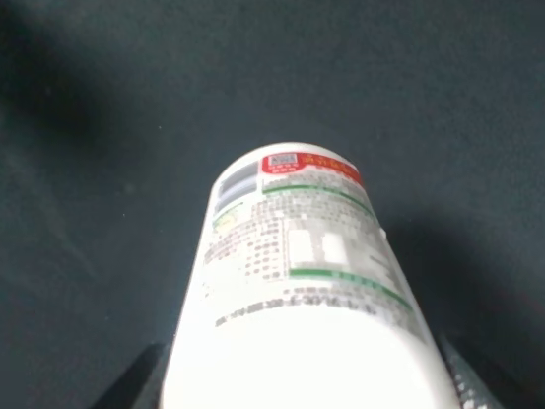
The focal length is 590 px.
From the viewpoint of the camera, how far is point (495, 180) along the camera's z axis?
29.3 cm

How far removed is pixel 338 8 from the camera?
0.945ft

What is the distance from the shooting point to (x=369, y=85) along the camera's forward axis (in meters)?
0.292

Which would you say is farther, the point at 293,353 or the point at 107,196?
the point at 107,196

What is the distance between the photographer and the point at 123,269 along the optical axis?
313mm

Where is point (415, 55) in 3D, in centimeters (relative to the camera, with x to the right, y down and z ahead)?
(6.9, -7.1, 28.8)

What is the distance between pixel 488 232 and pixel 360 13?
0.407 ft

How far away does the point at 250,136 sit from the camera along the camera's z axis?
0.299 meters

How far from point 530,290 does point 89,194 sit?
0.752 feet

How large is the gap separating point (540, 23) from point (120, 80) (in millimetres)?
203

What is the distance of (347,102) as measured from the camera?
293 millimetres

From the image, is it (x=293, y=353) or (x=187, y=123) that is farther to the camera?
(x=187, y=123)

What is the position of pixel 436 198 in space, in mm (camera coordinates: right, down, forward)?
(81, -3, 296)

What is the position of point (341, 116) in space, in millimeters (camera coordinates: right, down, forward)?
(34, -43, 295)

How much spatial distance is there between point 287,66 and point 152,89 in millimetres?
69

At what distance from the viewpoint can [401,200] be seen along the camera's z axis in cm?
29.7

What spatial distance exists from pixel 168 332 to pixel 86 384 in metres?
0.055

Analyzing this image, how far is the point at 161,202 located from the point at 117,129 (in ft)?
0.140

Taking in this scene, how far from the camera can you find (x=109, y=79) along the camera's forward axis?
30.1 centimetres

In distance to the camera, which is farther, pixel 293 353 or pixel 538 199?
pixel 538 199

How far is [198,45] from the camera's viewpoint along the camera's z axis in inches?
11.64
